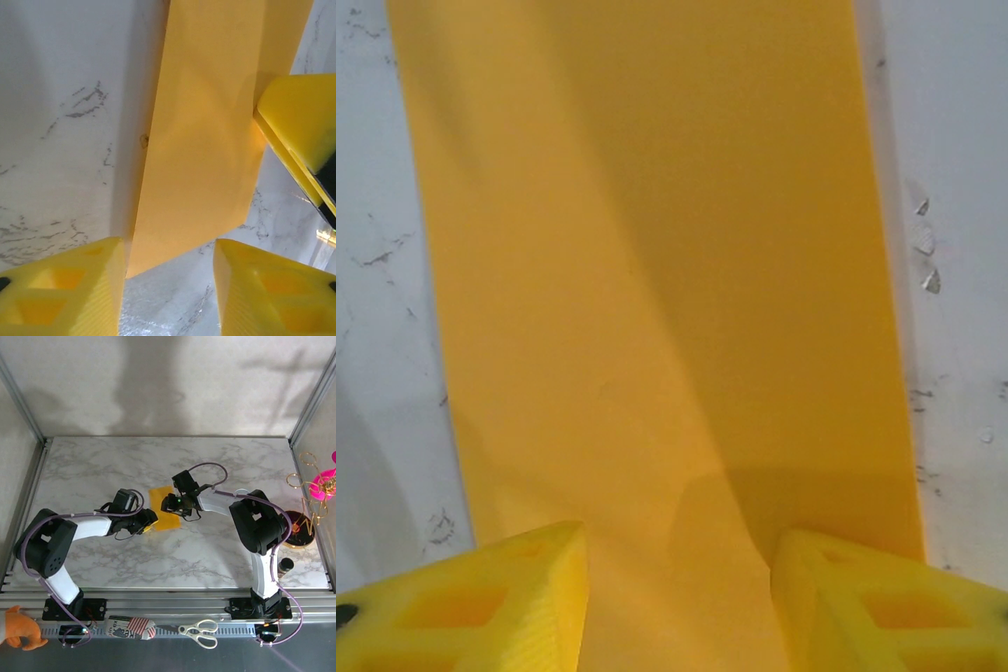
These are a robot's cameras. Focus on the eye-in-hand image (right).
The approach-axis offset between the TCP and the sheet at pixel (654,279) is 2.2 centimetres.
